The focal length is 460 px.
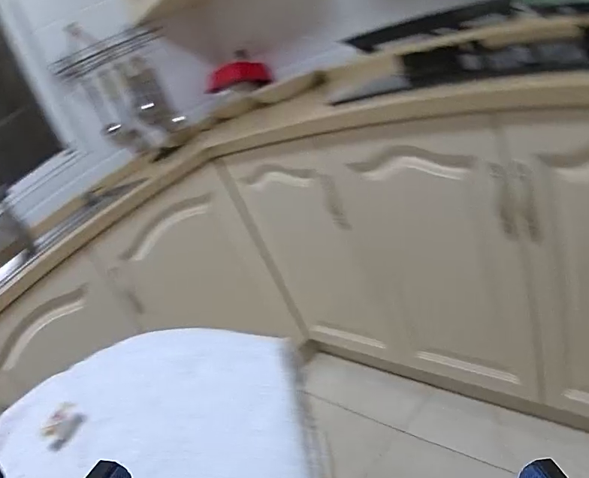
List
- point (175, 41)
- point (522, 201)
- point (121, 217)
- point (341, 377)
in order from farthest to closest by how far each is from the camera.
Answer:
1. point (175, 41)
2. point (341, 377)
3. point (121, 217)
4. point (522, 201)

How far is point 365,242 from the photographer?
40.39 inches

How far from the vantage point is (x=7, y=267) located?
1184mm

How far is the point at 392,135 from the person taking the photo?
2.645ft

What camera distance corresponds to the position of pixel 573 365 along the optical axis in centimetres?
77.4

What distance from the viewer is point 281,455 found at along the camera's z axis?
10.89 inches

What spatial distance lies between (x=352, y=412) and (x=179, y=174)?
2.632 feet

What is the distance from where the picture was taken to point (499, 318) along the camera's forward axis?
33.90 inches

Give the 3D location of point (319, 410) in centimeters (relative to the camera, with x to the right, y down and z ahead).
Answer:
(7.1, 49.4, 127.8)

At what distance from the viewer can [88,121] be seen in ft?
5.078

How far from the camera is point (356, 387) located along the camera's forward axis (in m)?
1.296

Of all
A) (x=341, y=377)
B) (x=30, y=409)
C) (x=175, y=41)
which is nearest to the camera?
(x=30, y=409)

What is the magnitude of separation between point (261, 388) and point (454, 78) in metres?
0.645

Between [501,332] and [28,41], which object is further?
[28,41]

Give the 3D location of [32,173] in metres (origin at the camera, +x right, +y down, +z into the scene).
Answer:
(-0.923, -0.272, 1.456)

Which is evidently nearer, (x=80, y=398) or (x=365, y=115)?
(x=80, y=398)

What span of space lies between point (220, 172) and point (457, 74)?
702 mm

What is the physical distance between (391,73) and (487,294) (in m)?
0.555

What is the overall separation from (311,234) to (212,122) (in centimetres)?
83.7

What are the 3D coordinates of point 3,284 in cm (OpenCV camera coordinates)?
(-71.8, 7.6, 98.0)

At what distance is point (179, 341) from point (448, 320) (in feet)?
2.212

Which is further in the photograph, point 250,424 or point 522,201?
point 522,201

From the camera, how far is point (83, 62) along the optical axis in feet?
4.938
